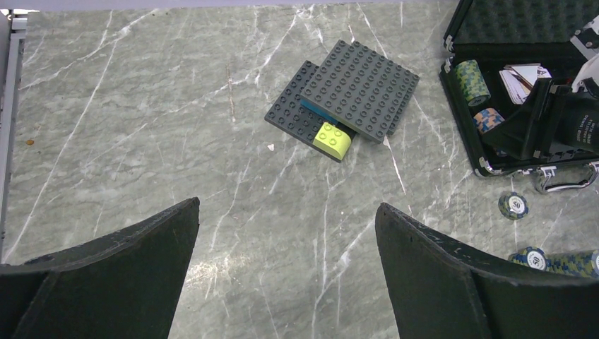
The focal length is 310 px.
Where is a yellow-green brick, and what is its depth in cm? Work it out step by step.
Location: (331, 140)
Endpoints: (317, 132), (348, 149)
Size in the image = sqrt((348 - 317)**2 + (149 - 132)**2) = 35 px
Actual size ~ 4.9 cm
Depth = focal length * actual size / size in the image = 310 * 4.9 / 35 = 43.4 cm
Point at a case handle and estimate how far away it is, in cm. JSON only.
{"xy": [545, 172], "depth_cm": 45.5}
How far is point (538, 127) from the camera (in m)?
0.370
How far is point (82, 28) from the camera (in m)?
0.459
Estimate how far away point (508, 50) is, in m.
0.520
